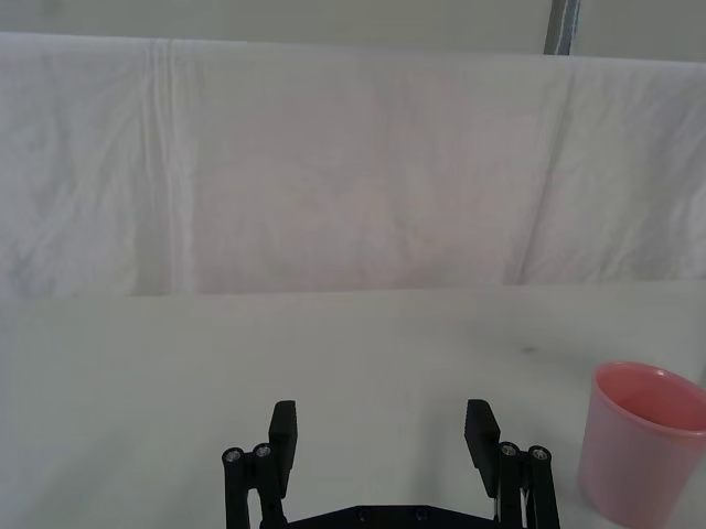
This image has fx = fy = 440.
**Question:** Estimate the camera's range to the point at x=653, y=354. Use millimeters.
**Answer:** 458 millimeters

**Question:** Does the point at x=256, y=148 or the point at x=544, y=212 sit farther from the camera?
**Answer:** the point at x=544, y=212

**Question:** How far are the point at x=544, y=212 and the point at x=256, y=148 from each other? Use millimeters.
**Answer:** 405 millimeters

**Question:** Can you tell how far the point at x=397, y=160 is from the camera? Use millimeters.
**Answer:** 562 millimeters

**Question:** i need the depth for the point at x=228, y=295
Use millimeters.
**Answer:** 564 millimeters

